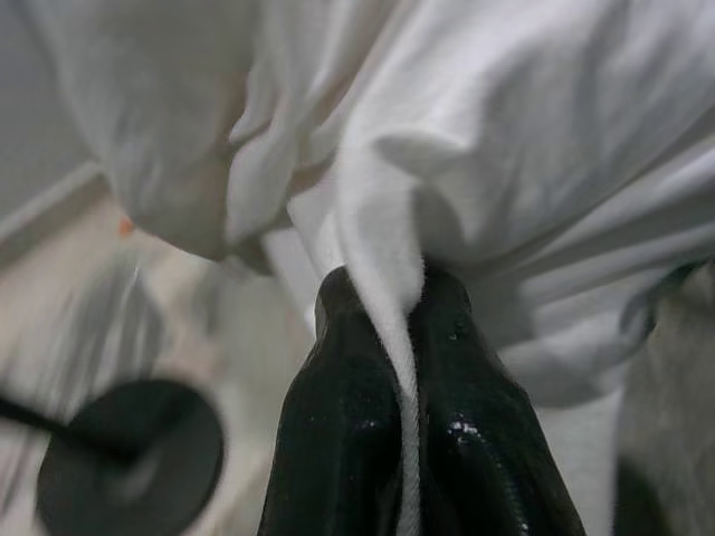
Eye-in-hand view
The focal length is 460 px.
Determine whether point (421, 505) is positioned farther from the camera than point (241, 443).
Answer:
Nope.
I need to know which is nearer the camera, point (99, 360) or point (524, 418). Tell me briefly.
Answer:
Point (524, 418), it seems.
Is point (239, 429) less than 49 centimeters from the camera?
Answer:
Nope.
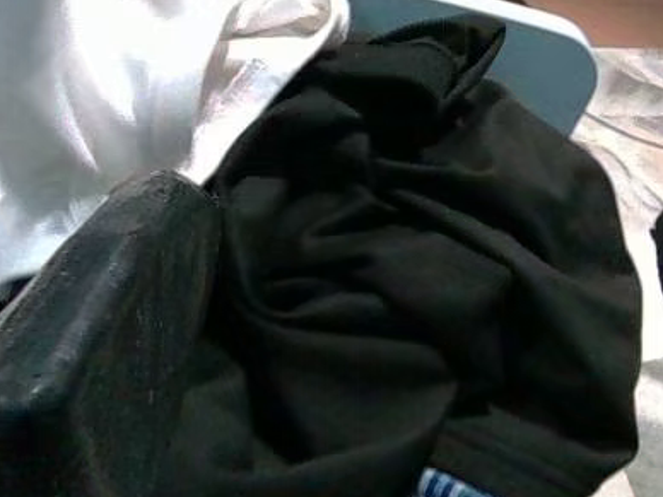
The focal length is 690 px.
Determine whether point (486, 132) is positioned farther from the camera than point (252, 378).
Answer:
Yep.
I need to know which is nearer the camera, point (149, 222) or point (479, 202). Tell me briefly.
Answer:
Point (149, 222), it seems.
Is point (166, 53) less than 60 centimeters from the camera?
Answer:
Yep.
